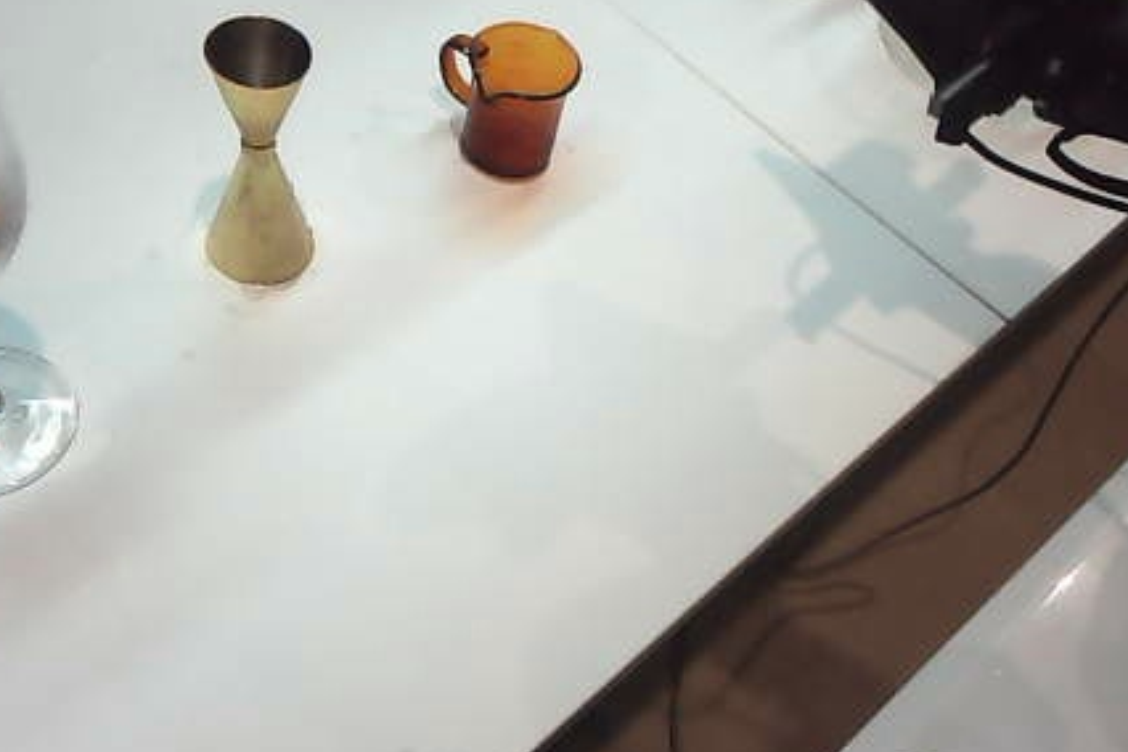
Which direction, left or right, would you tug the jigger to get it farther from the middle of the image?
Left

Suppose the jigger gets bumped leftward in the photo. Does that move it toward the centre?
No

